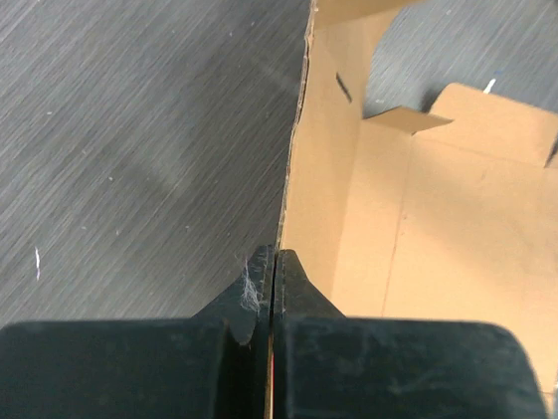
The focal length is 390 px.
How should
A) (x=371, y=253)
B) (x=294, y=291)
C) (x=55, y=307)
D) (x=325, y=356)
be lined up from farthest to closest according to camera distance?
(x=371, y=253) → (x=55, y=307) → (x=294, y=291) → (x=325, y=356)

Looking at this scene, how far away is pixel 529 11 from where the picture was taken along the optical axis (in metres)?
0.42

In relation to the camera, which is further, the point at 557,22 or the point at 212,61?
the point at 557,22

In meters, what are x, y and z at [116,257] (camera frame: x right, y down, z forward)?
(-0.129, 0.038, 0.308)

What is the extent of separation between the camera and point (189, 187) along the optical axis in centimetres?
32.2

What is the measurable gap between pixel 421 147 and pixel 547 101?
182 millimetres

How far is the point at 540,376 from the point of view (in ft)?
1.49

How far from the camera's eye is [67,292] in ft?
0.98

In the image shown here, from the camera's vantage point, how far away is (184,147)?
0.32 metres

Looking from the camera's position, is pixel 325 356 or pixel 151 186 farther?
pixel 151 186

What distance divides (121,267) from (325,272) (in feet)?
0.57

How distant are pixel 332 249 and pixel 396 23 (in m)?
0.22

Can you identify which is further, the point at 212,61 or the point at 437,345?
the point at 212,61

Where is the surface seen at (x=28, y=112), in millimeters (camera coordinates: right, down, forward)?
(-183, -70, 280)

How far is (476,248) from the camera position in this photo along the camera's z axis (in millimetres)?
412

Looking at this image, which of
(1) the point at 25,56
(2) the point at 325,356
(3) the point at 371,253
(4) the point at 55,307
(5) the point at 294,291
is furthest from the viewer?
(3) the point at 371,253

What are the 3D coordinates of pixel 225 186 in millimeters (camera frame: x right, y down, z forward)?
(-46, -19, 331)

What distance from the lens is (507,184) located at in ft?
1.36

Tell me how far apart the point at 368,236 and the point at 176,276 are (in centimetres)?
18.3

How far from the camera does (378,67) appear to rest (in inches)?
14.45

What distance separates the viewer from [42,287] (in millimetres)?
293

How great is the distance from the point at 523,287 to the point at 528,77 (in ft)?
0.77

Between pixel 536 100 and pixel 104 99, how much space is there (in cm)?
44.8
